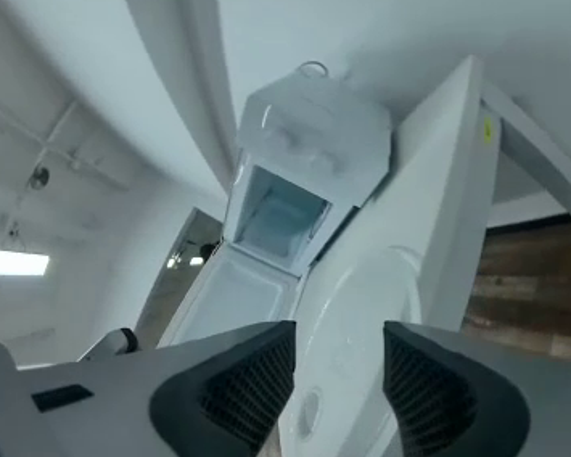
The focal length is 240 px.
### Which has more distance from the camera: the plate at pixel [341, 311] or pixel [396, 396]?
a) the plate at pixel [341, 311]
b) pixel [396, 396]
a

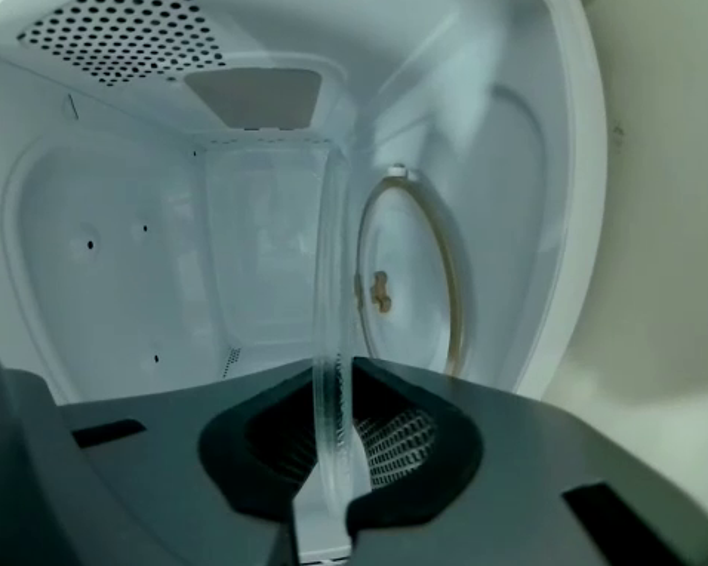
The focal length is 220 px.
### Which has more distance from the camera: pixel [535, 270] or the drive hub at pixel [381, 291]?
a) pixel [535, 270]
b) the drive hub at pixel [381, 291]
b

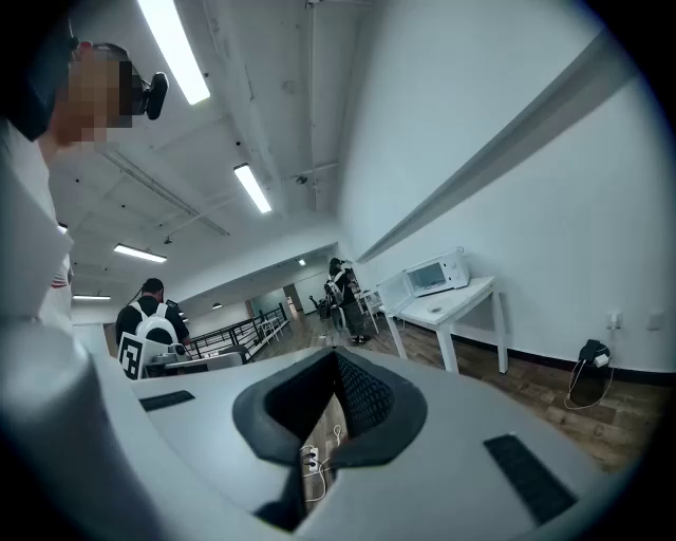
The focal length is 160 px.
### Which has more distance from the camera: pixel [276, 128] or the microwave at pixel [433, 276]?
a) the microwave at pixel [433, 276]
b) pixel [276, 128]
b

